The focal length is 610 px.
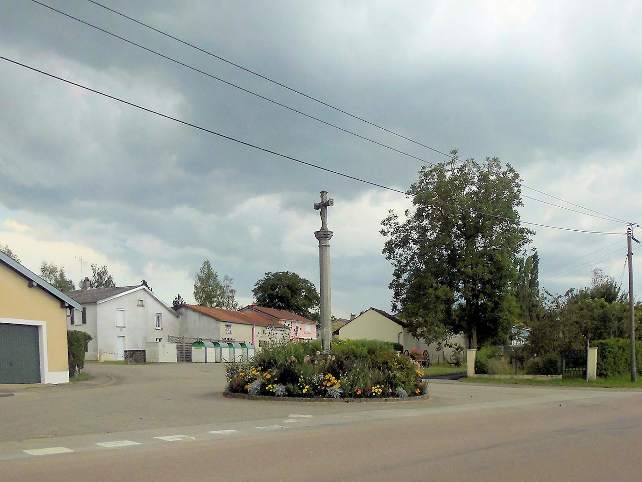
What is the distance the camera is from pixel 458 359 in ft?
164

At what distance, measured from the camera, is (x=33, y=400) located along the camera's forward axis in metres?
17.7

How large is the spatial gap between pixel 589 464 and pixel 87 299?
47.9 metres

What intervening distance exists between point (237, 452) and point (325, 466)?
1690 millimetres

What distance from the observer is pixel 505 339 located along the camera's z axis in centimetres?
4800

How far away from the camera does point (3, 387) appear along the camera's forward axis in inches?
855

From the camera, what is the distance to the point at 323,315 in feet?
63.6

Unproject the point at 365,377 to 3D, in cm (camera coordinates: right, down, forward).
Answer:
(128, 394, 1745)

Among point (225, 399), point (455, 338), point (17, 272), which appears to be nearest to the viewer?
point (225, 399)

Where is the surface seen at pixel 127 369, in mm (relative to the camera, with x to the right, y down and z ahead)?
(-11323, 7514, 35496)

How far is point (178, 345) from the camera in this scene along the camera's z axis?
174 feet

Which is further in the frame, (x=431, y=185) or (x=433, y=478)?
(x=431, y=185)

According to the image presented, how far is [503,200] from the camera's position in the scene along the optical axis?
152ft

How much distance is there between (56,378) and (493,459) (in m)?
20.6

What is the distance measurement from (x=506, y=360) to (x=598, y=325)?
264 inches

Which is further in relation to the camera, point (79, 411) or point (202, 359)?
point (202, 359)

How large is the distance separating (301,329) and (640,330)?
153 ft

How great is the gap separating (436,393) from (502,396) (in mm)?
2321

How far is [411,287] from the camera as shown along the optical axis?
155 ft

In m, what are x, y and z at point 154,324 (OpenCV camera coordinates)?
(-15.54, 7.77, 56.60)

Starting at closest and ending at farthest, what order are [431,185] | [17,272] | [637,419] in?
1. [637,419]
2. [17,272]
3. [431,185]

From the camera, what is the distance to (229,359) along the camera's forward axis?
173 feet

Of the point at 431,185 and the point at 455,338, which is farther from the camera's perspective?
the point at 455,338
